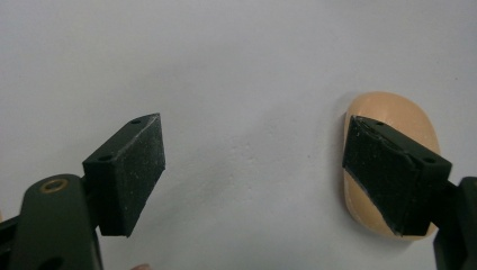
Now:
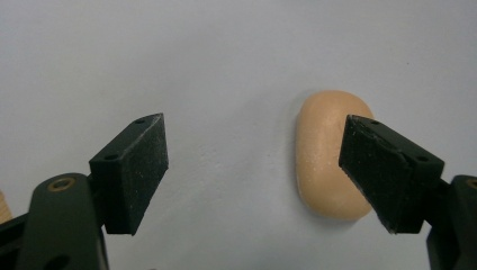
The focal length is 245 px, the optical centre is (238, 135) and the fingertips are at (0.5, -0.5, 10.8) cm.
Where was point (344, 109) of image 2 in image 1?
[395, 113]
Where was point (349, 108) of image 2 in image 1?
[400, 112]
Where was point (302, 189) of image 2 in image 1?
[351, 197]
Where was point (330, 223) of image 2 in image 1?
[383, 242]
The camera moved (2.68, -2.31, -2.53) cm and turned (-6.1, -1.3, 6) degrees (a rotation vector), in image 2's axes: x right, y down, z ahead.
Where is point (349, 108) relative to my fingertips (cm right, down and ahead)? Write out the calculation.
In image 1: (400, 112)
Lens distortion: small
Without the rotation = (400, 112) rotated by (6.1, 1.3, -6) degrees = (407, 67)
Disparity in x = 407 - 349 = 58 px
Pixels from centre = 407 - 238 = 169 px
Depth = (focal length * move right - pixels from centre * move ahead) / disparity = (245 * 2.68 - 169 * (-2.53)) / 58 = (656.6 - (-427.57)) / 58 = 1084.17 / 58 = 18.7 cm
Right of the camera = (x - centre x) * depth / focal length = (349 - 238) * 18.7 / 245 = 8.5 cm
Down from the camera = (y - centre y) * depth / focal length = (108 - 135) * 18.7 / 245 = -2.1 cm
Offset = (right, down, depth) - fingertips = (8.5, -2.1, 18.7) - (0.5, -0.5, 10.8) = (8.0, -1.6, 7.9) cm
Would closing now pinch that exact spot? no
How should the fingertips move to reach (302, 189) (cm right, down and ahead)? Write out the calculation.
In image 1: (351, 197)
Lens distortion: small
Without the rotation = (351, 197) rotated by (6.1, 1.3, -6) degrees = (360, 158)
Disparity in x = 360 - 302 = 58 px
Pixels from centre = 360 - 238 = 122 px
Depth = (focal length * move right - pixels from centre * move ahead) / disparity = (245 * 2.68 - 122 * (-2.53)) / 58 = (656.6 - (-308.66)) / 58 = 965.26 / 58 = 16.6 cm
Right of the camera = (x - centre x) * depth / focal length = (302 - 238) * 16.6 / 245 = 4.3 cm
Down from the camera = (y - centre y) * depth / focal length = (189 - 135) * 16.6 / 245 = 3.7 cm
Offset = (right, down, depth) - fingertips = (4.3, 3.7, 16.6) - (0.5, -0.5, 10.8) = (3.8, 4.2, 5.8) cm
Would closing now pinch that exact spot? no
